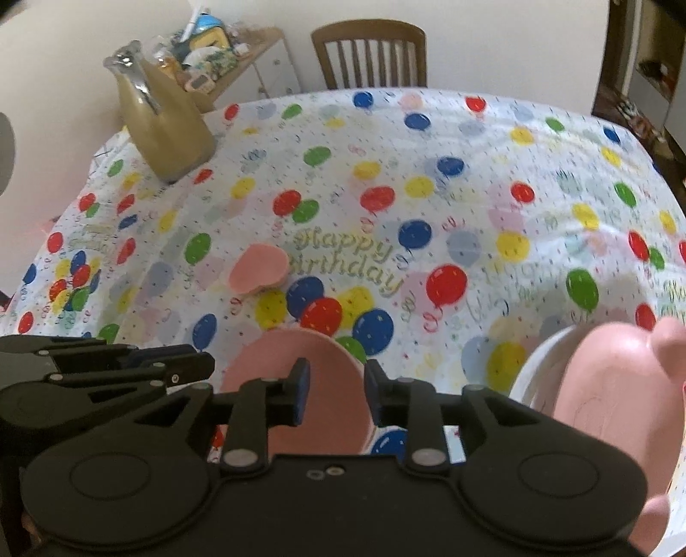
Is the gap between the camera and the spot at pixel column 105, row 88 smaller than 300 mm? No.
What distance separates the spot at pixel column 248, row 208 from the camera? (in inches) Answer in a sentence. Seen from the camera, the spot at pixel column 248, row 208 lies at a depth of 17.4 in.
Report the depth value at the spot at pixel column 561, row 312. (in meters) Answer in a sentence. The camera sees the spot at pixel column 561, row 312 at a depth of 0.275 m.
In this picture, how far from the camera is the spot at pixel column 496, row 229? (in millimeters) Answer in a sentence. The spot at pixel column 496, row 229 is at a depth of 340 mm.
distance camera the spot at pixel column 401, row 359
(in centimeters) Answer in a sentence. From where the picture was taken, the spot at pixel column 401, row 359 is about 29.5 cm away.
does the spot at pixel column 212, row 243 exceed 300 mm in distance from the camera Yes.
